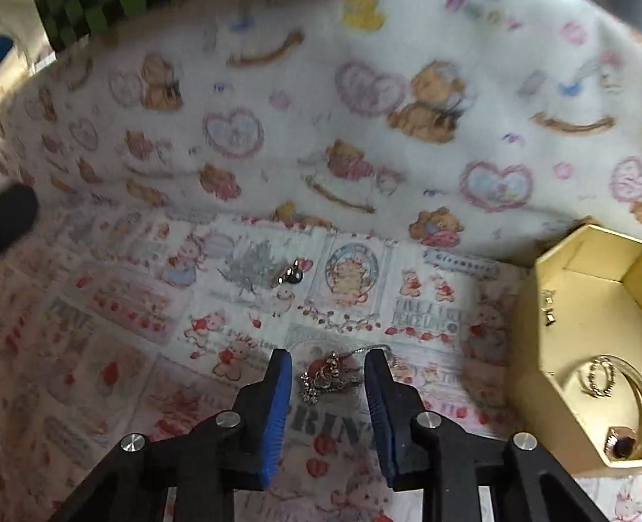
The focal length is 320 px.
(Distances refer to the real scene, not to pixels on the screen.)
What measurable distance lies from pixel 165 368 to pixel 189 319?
0.098 ft

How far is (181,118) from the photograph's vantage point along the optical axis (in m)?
0.153

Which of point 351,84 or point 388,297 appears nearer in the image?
point 351,84

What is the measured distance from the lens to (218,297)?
6.61 inches

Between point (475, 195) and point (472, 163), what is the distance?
0.062ft

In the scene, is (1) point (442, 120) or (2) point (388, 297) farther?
(2) point (388, 297)

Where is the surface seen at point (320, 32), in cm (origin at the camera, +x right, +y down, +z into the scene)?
(-0.1, -8.9, 10.1)

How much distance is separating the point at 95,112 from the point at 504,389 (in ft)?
0.937

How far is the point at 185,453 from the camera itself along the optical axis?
0.061 metres

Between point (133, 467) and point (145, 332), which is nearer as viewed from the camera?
point (133, 467)

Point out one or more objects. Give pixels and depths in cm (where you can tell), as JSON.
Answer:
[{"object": "box", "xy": [584, 263], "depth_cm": 14.2}, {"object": "ring", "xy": [622, 446]}, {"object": "hoop", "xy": [602, 376]}, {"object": "cloth", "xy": [118, 368], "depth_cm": 14.1}, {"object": "necklace", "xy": [324, 376]}, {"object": "small dark earring", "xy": [290, 275], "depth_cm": 17.1}]

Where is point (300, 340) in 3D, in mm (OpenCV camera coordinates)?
(-10, 38, 150)

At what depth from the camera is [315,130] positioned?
14.2cm

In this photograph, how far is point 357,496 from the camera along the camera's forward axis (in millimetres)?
101

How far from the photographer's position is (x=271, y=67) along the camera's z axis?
120 mm

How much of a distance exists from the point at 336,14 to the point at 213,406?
0.171 metres

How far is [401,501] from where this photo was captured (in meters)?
0.097

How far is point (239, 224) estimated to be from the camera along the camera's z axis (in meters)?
0.200
